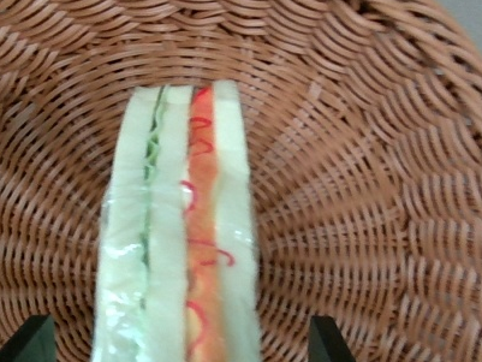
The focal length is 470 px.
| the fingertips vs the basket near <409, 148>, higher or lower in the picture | Lower. |
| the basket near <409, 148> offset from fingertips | 0.098 m right / 0.057 m up / 0.055 m forward. |
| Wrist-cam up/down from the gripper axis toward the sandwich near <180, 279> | Up. |
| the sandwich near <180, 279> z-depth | 0.143 m. |
